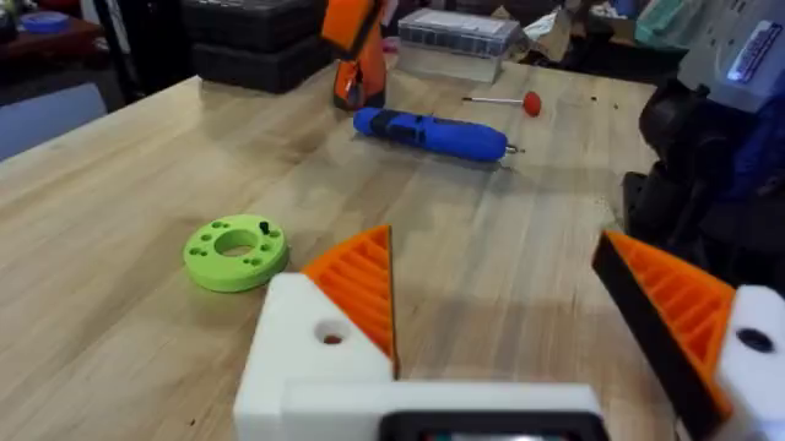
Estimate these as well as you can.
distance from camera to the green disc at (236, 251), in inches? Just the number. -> 16.5
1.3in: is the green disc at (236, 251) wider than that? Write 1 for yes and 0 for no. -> 1
